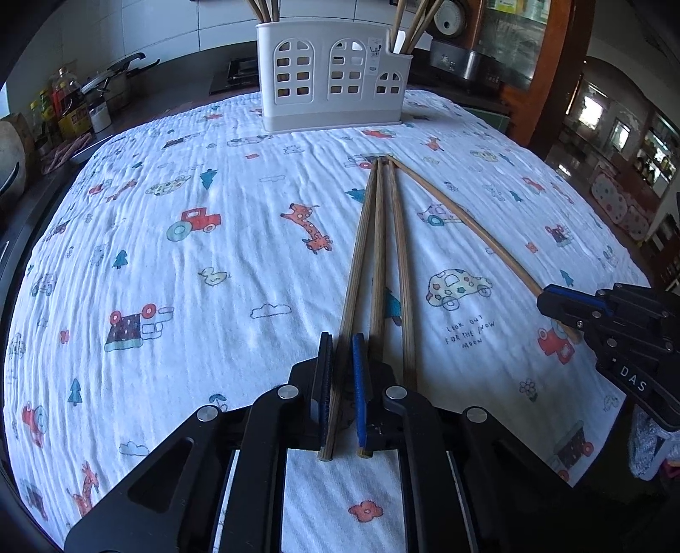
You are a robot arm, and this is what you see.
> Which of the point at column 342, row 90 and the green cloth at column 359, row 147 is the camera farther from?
I don't see a green cloth.
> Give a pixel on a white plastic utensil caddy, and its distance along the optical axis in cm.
column 334, row 77, 23.9 cm
